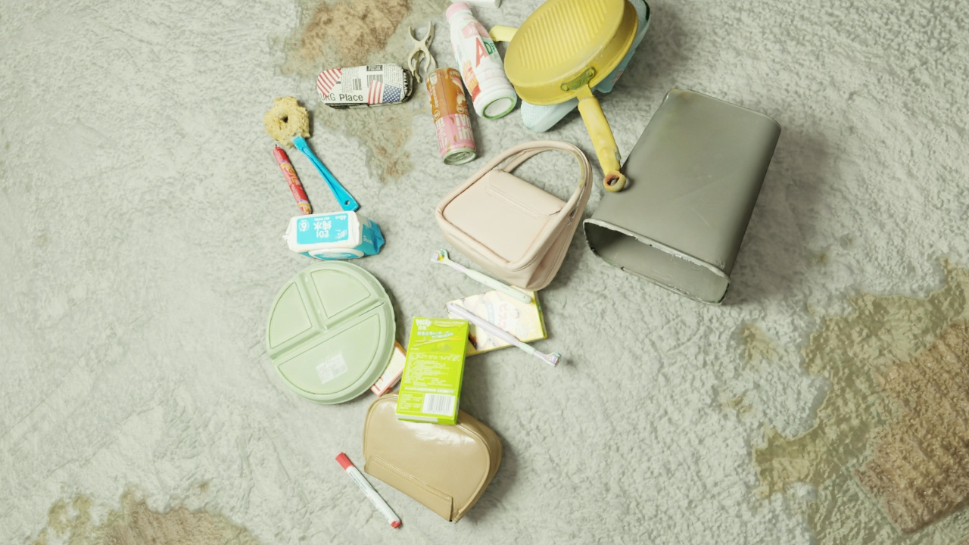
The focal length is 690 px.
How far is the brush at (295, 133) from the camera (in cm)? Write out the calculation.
Edges: (266, 113), (359, 208)
Physical size across the view: about 22.6 cm
Size in pixels = sqrt((359 - 266)^2 + (208 - 113)^2) = 133 px
Depth = focal length * physical size / size in pixels = 690 * 22.6 / 133 = 117.2 cm
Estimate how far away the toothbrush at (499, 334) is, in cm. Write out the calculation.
Edges: (447, 307), (559, 361)
Physical size across the view: about 18.3 cm
Size in pixels = sqrt((559 - 447)^2 + (361 - 307)^2) = 124 px
Depth = focal length * physical size / size in pixels = 690 * 18.3 / 124 = 101.8 cm
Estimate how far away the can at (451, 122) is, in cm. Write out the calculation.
Edges: (440, 68), (460, 164)
Physical size across the view: about 15.7 cm
Size in pixels = sqrt((460 - 440)^2 + (164 - 68)^2) = 98 px
Depth = focal length * physical size / size in pixels = 690 * 15.7 / 98 = 110.5 cm
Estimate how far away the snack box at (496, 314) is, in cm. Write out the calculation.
Edges: (466, 345), (545, 326)
Physical size across the view: about 12.3 cm
Size in pixels = sqrt((545 - 466)^2 + (345 - 326)^2) = 81 px
Depth = focal length * physical size / size in pixels = 690 * 12.3 / 81 = 104.8 cm
